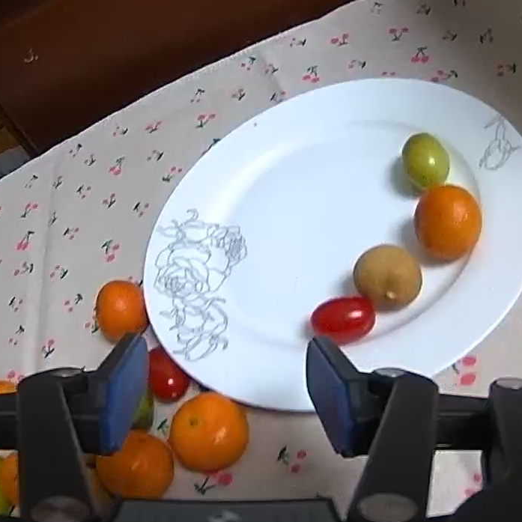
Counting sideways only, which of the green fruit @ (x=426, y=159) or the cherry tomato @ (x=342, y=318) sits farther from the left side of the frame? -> the green fruit
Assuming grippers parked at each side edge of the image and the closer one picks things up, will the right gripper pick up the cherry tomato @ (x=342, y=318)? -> yes
